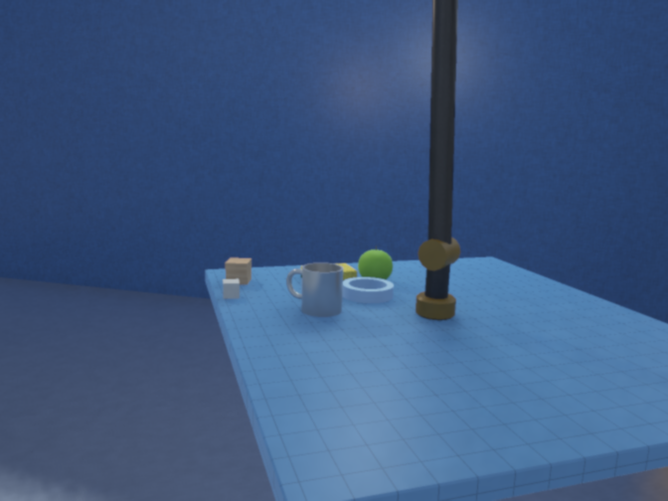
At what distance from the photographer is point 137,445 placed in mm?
2182

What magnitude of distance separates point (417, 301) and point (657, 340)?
389 mm

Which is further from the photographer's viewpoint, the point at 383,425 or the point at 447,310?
the point at 447,310

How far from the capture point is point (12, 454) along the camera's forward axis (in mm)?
2096

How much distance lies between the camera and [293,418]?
1.994 feet

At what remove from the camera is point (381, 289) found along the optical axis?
1.041m

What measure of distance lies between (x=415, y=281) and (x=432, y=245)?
27.9cm

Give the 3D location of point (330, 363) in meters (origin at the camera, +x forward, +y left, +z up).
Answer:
(0.759, 0.004, -0.157)

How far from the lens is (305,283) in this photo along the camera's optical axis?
951mm

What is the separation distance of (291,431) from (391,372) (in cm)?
19.9

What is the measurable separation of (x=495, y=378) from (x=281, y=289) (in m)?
0.504

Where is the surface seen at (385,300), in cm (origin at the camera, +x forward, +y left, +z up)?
(104.5, -9.9, -9.6)

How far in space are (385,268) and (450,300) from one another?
0.224 metres

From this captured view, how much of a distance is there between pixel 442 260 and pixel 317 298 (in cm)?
22.3

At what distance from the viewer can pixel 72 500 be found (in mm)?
1851

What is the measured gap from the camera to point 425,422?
609 mm

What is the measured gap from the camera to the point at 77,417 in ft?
7.820

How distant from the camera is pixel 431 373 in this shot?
29.02 inches

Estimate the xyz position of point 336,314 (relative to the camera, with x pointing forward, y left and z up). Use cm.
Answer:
(96.0, -0.5, -11.3)
